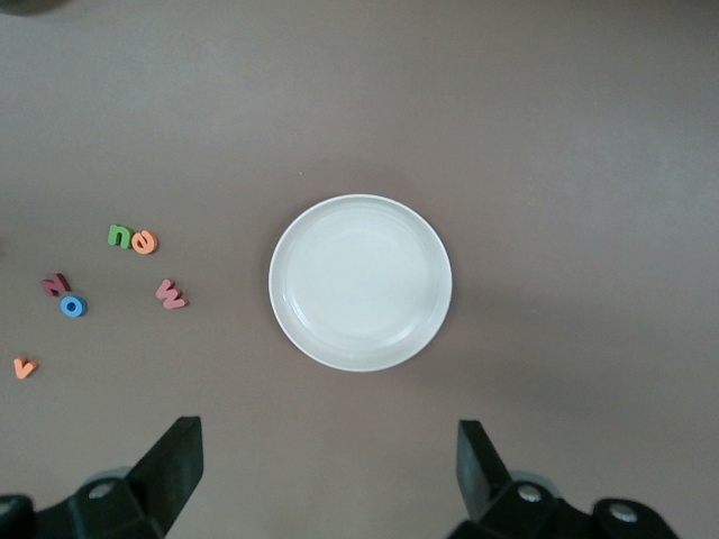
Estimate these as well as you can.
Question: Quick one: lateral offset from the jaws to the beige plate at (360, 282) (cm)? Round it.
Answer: Estimate: 1 centimetre right.

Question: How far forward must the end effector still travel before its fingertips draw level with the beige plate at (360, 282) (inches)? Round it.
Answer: That'd be 13 inches.

